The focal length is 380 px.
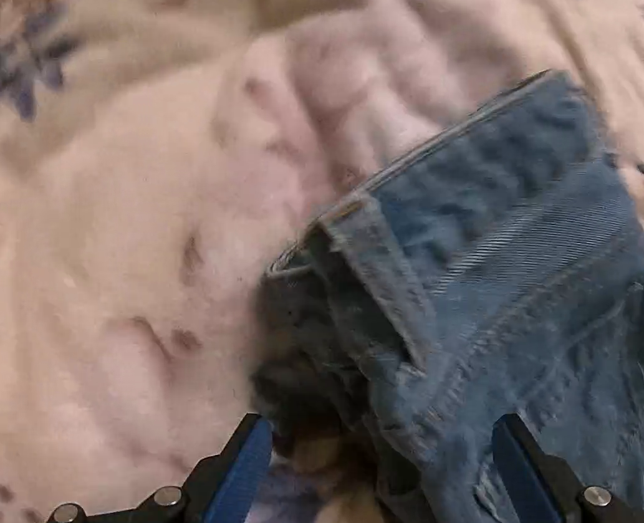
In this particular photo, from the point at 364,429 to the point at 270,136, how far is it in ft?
0.441

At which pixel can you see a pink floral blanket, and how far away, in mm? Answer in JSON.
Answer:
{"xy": [97, 242], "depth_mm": 154}

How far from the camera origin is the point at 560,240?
146mm

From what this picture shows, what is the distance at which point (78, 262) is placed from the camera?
152 millimetres

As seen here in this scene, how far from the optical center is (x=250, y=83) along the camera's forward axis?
167 mm

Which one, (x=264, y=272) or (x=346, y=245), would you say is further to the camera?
(x=264, y=272)

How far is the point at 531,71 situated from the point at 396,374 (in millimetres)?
208

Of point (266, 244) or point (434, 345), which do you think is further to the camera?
point (266, 244)

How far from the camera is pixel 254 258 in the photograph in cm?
16.4

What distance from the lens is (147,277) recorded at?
6.17 inches

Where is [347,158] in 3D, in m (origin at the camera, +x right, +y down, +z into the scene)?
(0.011, -0.048, 0.172)

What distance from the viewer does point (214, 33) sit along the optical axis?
16.6 cm

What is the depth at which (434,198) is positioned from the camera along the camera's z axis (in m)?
0.135

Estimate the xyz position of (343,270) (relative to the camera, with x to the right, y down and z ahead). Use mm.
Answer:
(7, 3, 126)

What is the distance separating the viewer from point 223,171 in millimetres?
164

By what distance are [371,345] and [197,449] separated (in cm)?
9.9

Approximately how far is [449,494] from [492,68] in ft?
0.741
